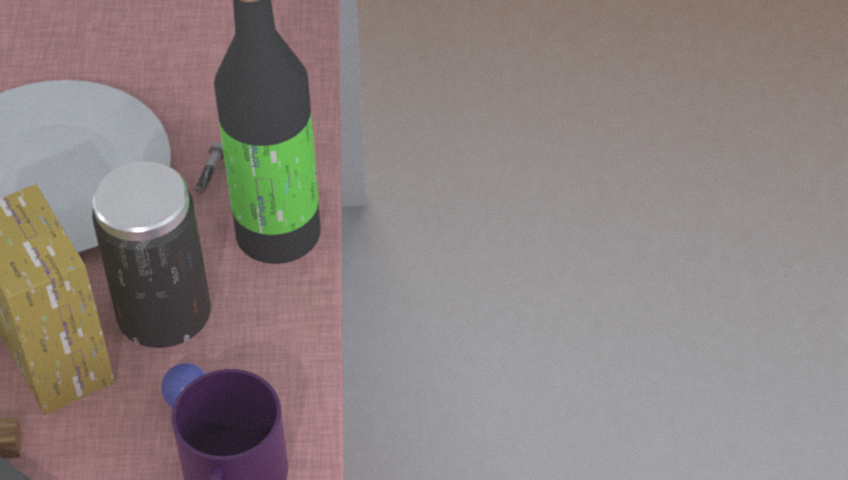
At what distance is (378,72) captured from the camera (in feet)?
8.831

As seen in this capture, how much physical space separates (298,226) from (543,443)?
88.6 cm

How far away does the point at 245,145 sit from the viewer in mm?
1353

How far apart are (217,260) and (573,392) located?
0.925m

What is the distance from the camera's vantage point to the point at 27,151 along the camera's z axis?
1.548 m

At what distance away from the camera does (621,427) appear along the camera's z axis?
2249mm

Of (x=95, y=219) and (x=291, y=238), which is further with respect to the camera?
(x=291, y=238)

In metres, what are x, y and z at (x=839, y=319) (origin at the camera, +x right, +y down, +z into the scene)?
(0.587, 0.112, 2.364)

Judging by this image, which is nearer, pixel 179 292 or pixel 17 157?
pixel 179 292

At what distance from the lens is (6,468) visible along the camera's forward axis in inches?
50.86

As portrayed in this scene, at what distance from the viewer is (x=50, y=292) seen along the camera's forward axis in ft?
4.152

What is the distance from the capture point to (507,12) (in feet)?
9.126

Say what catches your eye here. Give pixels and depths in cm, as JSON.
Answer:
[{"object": "jar", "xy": [151, 254], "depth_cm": 130.8}]

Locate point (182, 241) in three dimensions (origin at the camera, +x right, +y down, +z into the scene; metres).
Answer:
(-0.190, 0.001, 1.319)

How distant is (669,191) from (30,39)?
1161mm

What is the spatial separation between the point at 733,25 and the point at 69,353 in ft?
5.560

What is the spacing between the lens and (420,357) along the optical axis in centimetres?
232.6

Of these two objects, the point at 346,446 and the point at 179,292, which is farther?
the point at 346,446
